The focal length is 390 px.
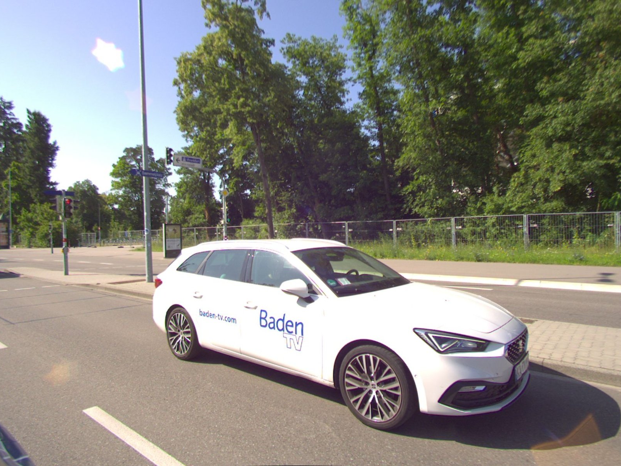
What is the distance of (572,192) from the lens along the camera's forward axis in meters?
21.5

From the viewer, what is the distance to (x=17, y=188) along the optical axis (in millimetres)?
71097

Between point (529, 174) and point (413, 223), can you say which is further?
point (413, 223)

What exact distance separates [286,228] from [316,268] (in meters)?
26.0

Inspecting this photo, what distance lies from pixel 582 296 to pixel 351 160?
19.6 metres

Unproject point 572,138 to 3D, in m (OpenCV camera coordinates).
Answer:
(14.23, -4.98, 21.59)

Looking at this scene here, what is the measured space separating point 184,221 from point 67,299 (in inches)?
1333

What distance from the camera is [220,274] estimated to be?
4.98m

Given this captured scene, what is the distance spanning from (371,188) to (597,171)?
13.4m

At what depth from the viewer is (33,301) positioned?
9457mm

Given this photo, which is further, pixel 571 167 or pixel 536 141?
pixel 536 141

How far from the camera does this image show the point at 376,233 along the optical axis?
25339 mm

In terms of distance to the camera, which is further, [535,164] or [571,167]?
[535,164]

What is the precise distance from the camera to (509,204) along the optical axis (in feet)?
68.8

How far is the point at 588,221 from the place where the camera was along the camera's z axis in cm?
1981

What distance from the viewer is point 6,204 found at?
7131 cm

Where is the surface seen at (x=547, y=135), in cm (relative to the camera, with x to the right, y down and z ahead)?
(1216, -485, 2030)

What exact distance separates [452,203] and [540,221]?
4.63 meters

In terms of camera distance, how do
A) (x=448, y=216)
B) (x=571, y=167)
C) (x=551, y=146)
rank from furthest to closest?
(x=448, y=216), (x=551, y=146), (x=571, y=167)

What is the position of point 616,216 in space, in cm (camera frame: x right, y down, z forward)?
(1459, -76, 1903)

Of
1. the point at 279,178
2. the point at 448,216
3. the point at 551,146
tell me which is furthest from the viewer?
the point at 279,178

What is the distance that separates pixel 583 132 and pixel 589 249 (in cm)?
557

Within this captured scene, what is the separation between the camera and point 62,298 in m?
9.93
